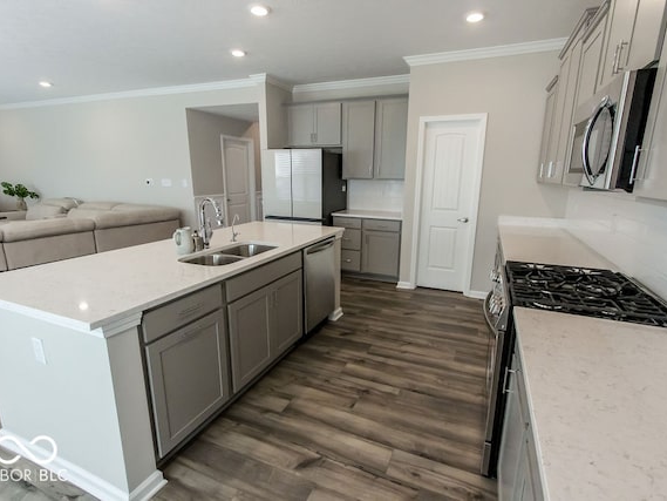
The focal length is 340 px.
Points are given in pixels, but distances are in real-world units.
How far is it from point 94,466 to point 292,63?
4049mm

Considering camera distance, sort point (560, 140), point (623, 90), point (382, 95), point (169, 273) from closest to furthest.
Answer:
point (623, 90) < point (169, 273) < point (560, 140) < point (382, 95)

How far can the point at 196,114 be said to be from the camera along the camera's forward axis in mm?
5575

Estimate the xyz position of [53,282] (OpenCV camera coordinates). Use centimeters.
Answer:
(-139, 16, 170)

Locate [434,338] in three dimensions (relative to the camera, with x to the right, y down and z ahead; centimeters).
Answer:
(92, 80, 310)

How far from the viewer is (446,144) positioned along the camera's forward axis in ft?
12.9

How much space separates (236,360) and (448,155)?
3209 millimetres

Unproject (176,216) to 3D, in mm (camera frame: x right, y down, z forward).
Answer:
(-2585, -560, 5648)

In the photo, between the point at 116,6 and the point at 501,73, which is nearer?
the point at 116,6

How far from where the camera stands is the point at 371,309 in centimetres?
374

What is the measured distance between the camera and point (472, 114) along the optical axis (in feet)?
12.1

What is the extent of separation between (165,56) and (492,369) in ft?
14.3

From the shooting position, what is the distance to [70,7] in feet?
8.71

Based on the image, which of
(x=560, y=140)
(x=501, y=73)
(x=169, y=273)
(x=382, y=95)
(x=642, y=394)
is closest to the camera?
(x=642, y=394)

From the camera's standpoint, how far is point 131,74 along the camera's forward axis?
4.57m

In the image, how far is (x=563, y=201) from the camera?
3483 mm

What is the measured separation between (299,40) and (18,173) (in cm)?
760

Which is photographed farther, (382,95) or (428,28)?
(382,95)

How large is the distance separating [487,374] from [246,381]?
1.67m

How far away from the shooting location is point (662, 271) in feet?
4.87

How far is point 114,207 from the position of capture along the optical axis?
605 cm

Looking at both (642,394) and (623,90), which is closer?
(642,394)

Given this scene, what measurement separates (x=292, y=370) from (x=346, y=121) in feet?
11.1
